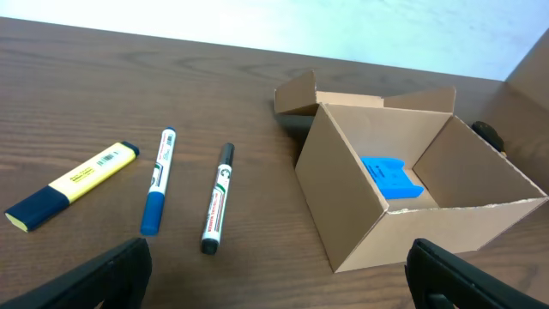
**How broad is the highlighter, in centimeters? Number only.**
2.6

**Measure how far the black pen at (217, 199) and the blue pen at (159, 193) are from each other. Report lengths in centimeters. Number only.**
5.4

